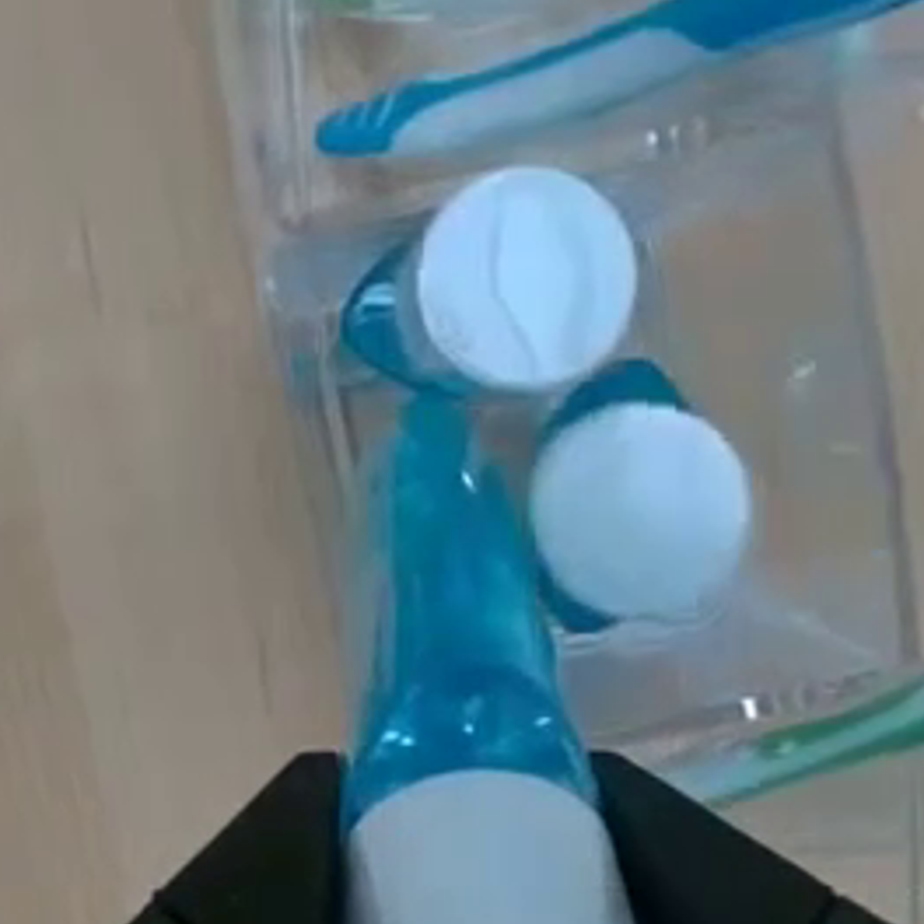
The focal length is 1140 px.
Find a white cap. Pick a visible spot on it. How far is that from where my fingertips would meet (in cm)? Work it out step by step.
Where the fingertips would meet: at (473, 805), depth: about 10.9 cm
White cap: at (526, 267), depth: about 11.5 cm
Ahead = object depth - fingertip depth = 11.5 - 10.9 = 0.6 cm
Right of the fingertips: about 0.6 cm
Down from the fingertips: about -5.3 cm
Distance = sqrt(ahead^2 + right^2 + down^2) = sqrt(0.6^2 + 0.6^2 + (-5.3)^2) = 5.4 cm
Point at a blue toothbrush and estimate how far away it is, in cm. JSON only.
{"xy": [449, 113], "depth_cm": 20.0}
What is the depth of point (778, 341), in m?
0.208
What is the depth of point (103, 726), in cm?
22.2
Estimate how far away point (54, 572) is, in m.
0.217
